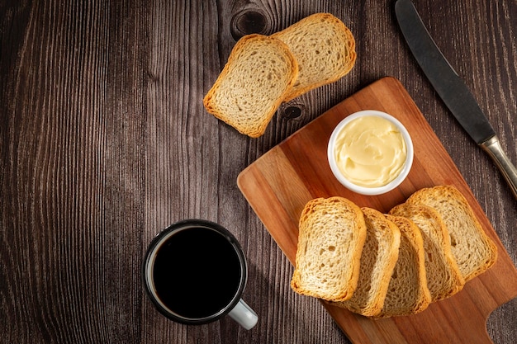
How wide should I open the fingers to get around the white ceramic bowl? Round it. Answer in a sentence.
The breadth of the white ceramic bowl is about 3 in.
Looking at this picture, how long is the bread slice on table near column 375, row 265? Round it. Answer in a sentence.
At its longest, the bread slice on table near column 375, row 265 measures roughly 3 in.
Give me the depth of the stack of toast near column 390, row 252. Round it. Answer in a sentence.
The range from the camera to the stack of toast near column 390, row 252 is 24 in.
